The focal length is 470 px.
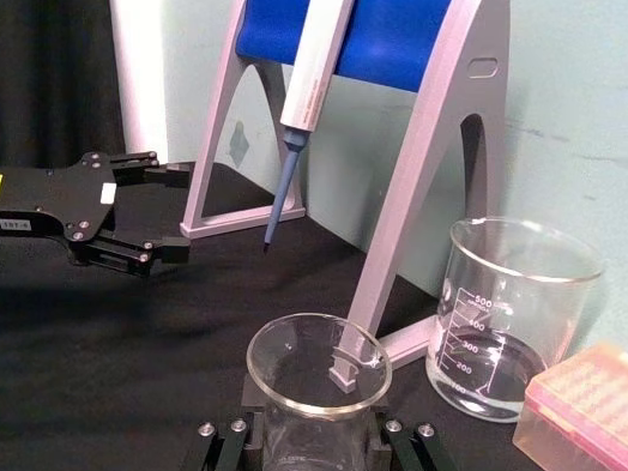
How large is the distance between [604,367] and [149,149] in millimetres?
952

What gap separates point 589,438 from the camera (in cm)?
26.6

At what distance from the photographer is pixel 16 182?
29.9cm

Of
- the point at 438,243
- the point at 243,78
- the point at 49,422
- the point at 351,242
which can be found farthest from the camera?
the point at 243,78

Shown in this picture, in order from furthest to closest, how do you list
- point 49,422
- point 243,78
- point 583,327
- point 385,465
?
point 243,78 → point 583,327 → point 49,422 → point 385,465

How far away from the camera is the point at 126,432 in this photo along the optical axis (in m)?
0.290

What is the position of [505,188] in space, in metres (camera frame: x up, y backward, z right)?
(0.038, -0.389, 0.154)

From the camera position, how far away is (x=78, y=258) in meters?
0.293

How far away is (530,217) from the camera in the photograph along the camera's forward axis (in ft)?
1.232

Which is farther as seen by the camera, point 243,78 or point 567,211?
point 243,78

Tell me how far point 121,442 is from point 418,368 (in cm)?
22.0

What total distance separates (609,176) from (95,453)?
37.4cm

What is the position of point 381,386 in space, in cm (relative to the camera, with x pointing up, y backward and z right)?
(-4.6, -14.4, 2.1)

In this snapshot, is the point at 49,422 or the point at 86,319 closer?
the point at 49,422

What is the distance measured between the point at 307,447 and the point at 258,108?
0.623 m

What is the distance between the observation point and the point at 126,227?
55.6 cm

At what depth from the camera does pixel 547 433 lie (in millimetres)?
288

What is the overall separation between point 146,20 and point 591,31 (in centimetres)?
84.1

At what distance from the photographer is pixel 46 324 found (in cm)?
37.7

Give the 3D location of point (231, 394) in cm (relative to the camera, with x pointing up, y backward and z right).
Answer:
(-11.3, -32.9, -5.8)

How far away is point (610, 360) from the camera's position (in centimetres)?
31.5

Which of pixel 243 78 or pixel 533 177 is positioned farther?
pixel 243 78

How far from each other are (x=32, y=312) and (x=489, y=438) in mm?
371
